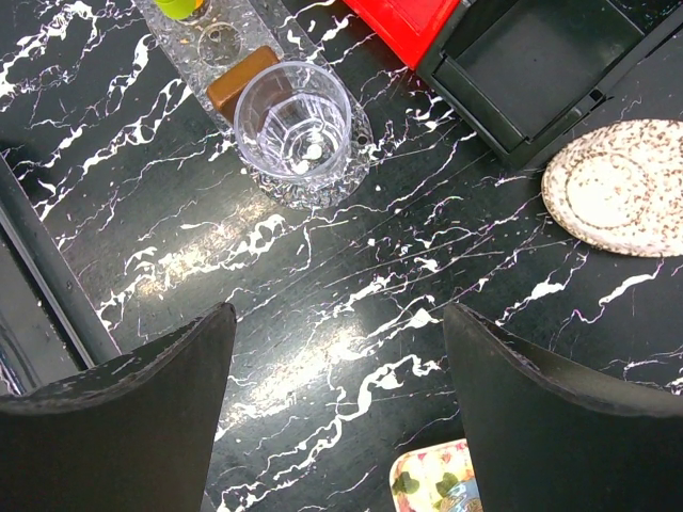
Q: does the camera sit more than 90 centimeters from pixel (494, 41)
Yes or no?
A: No.
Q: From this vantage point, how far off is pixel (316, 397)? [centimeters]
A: About 37.6 centimeters from the camera.
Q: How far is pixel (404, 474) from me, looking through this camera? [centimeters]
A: 36.2 centimeters.
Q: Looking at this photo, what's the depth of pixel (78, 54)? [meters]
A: Its depth is about 0.412 meters.
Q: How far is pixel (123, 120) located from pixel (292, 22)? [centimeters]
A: Close to 18.9 centimeters.
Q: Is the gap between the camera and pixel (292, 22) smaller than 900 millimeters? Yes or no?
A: Yes.
